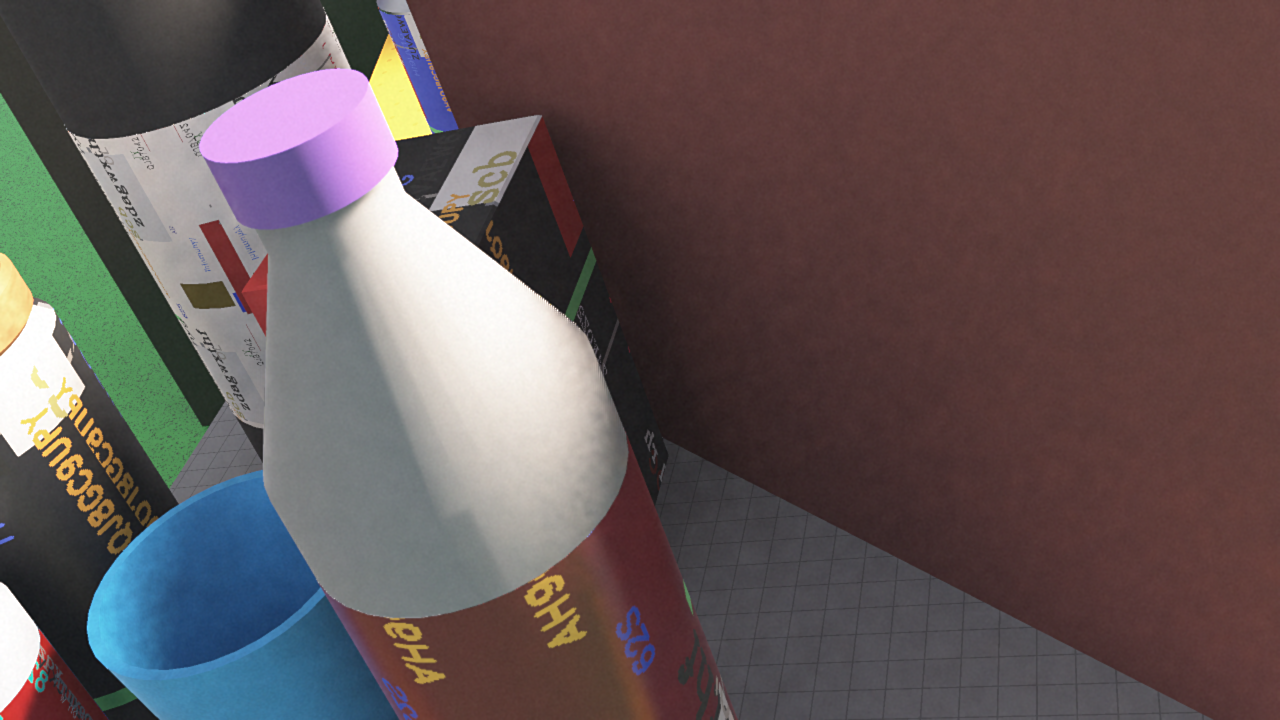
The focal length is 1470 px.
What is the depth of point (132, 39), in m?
0.413
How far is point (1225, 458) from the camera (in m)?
0.295
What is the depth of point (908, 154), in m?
0.314
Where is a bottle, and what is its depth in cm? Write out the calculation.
Position in the image: (447, 442)
Endpoints: (269, 496), (598, 365)
Size in pixels = √((598 − 269)² + (496 − 365)²) = 354 px
Physical size ≈ 6.5 cm
Distance from the camera = focal length × physical size ÷ size in pixels = 1470 × 6.5 ÷ 354 = 27.0 cm
